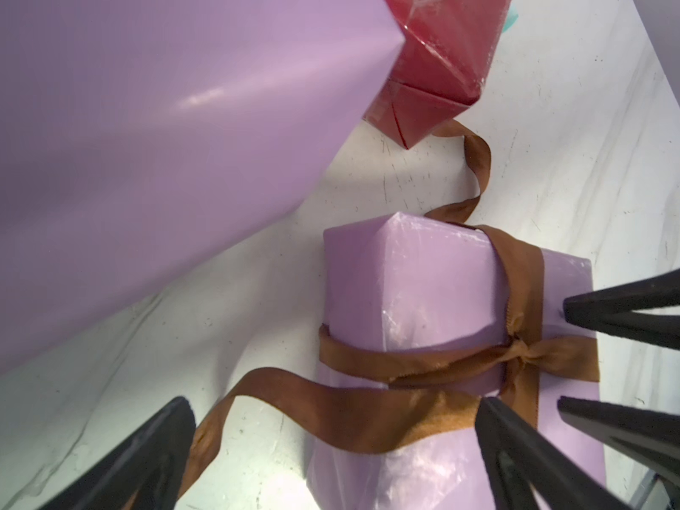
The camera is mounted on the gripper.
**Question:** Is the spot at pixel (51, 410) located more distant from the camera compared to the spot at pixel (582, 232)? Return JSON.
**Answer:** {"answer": false}

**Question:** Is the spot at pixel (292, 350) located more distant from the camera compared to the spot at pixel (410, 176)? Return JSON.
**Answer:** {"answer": false}

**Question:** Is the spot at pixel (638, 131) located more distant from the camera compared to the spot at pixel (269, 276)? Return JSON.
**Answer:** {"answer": true}

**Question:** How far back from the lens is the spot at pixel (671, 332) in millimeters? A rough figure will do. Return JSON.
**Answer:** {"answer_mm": 123}

